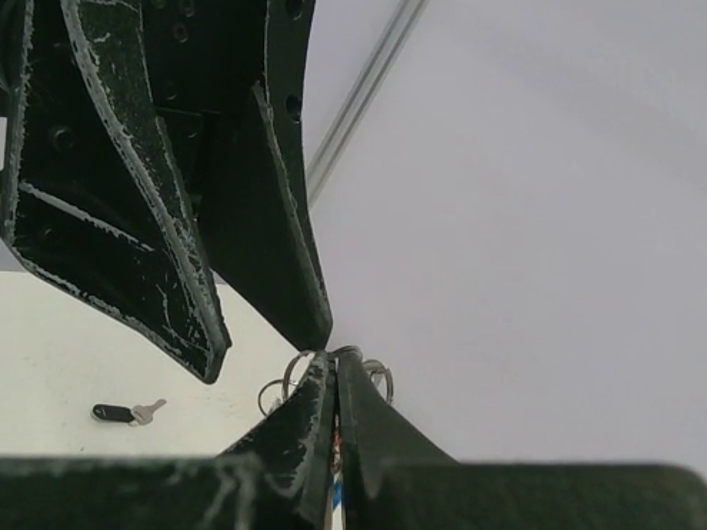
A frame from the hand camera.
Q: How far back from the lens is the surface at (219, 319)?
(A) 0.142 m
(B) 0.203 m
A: (A) 0.142 m
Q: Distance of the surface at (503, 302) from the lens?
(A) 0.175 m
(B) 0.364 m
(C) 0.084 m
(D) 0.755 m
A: (D) 0.755 m
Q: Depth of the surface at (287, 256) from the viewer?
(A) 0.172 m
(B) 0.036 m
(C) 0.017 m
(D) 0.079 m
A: (A) 0.172 m
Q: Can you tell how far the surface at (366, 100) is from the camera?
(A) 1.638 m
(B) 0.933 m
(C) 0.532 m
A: (B) 0.933 m
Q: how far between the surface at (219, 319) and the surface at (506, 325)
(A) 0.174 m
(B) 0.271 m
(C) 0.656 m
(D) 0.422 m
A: (C) 0.656 m
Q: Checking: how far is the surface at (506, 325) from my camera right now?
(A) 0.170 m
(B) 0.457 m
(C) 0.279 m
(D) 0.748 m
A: (D) 0.748 m
